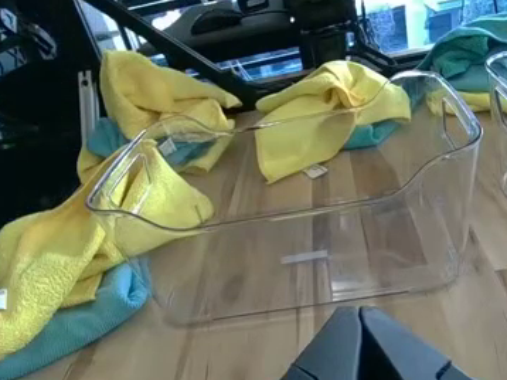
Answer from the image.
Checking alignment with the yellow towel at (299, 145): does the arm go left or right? Left.
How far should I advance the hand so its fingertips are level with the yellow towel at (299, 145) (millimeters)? Approximately 430mm.
